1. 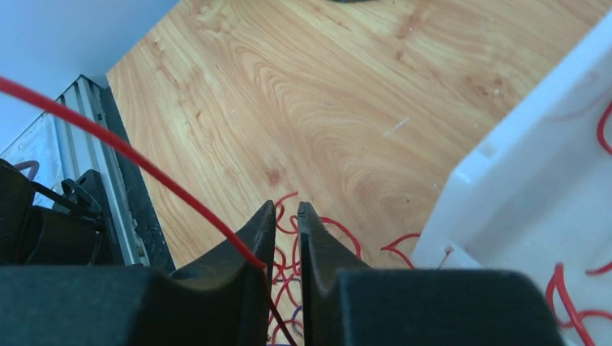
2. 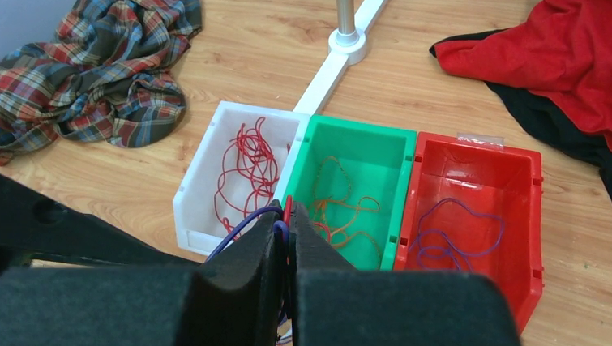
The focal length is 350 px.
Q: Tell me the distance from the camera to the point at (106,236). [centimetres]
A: Maybe 12.8 cm.
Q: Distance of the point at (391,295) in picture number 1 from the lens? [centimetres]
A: About 3.3 cm.
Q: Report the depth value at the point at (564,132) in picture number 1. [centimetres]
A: Roughly 18.5 cm from the viewpoint.
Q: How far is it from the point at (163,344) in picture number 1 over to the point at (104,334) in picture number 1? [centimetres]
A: The distance is about 1.0 cm.
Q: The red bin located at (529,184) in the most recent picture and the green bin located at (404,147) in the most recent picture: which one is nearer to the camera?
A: the red bin
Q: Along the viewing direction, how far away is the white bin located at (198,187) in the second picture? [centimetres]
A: About 40.9 cm from the camera.
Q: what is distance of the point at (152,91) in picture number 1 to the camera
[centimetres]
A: Looks like 42.0 cm.
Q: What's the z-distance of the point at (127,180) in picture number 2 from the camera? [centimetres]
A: Depth: 50.2 cm.
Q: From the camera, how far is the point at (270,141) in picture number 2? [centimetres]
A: Somewhere near 44.7 cm.
